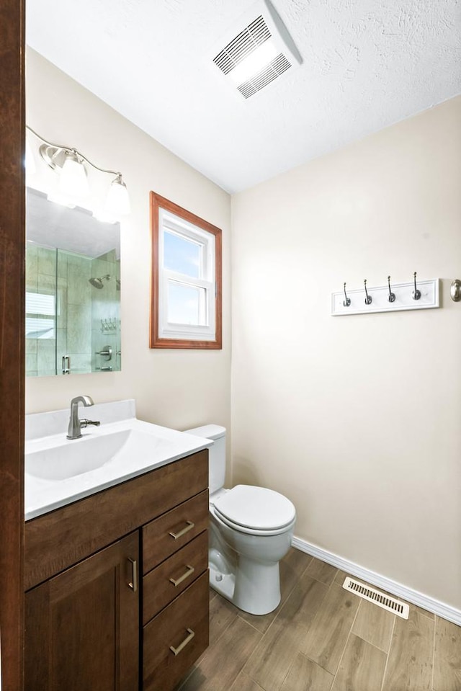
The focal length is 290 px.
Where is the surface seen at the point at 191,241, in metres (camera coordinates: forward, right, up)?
(2.04, -0.27, 0.72)

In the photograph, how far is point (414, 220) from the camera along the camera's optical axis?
1525 mm

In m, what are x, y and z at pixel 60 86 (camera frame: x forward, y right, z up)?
(1.27, -0.74, 1.12)

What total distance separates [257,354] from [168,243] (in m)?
0.96

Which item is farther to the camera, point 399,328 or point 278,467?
point 278,467

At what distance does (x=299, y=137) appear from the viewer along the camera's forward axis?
1.69m

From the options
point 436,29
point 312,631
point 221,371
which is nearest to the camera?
point 436,29

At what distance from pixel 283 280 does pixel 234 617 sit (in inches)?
73.6

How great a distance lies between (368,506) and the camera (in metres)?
1.66

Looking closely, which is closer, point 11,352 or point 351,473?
point 11,352

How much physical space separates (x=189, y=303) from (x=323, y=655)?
1.90 metres

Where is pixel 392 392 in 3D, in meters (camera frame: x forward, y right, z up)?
(1.58, 0.88, -0.25)

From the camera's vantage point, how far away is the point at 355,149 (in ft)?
5.62

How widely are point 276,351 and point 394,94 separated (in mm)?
1467

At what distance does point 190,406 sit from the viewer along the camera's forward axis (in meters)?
1.87

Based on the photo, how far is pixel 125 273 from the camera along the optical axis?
4.97ft

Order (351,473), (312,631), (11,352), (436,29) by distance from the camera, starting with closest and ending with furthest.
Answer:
(11,352) < (436,29) < (312,631) < (351,473)

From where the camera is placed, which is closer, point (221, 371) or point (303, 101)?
point (303, 101)

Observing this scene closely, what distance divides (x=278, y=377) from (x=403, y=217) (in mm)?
1170

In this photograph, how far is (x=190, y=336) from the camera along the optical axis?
75.1 inches

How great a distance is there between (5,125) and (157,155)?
1599 mm

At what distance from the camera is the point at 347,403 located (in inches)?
68.1

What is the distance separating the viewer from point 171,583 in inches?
39.2
